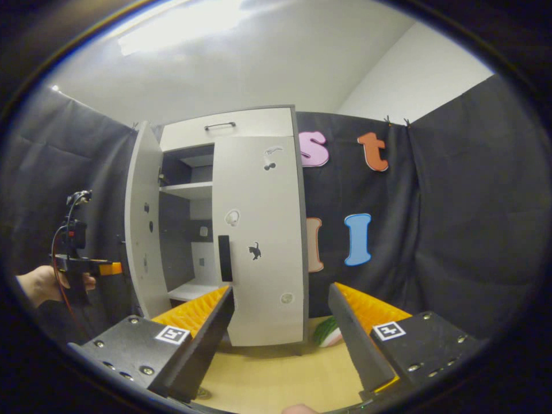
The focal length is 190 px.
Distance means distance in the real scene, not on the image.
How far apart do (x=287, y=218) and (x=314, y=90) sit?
2.305 metres

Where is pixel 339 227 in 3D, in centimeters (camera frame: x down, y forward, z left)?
(11.8, 89.6, -32.5)

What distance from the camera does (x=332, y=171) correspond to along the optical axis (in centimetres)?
92.5

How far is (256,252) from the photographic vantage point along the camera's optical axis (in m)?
0.497

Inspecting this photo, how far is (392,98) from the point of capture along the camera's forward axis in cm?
113.9

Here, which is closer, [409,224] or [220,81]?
[409,224]

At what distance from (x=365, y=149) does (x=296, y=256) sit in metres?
0.841

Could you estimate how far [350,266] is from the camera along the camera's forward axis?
874 mm

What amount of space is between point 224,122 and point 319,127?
60.1cm

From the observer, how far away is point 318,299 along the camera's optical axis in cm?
85.6

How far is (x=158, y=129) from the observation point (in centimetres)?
95.8

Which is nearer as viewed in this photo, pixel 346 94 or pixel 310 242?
pixel 310 242

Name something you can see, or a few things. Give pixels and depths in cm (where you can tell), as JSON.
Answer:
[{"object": "cabinet", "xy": [223, 123], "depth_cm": 59.1}, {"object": "bench", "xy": [278, 379]}, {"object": "shelf", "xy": [190, 190], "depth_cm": 64.8}]

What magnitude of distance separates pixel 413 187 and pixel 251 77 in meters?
2.078

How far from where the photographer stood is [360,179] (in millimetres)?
918

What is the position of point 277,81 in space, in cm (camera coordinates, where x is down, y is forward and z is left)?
(-172.3, 174.1, -1.0)

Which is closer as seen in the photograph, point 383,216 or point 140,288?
point 140,288

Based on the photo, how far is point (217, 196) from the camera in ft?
1.691
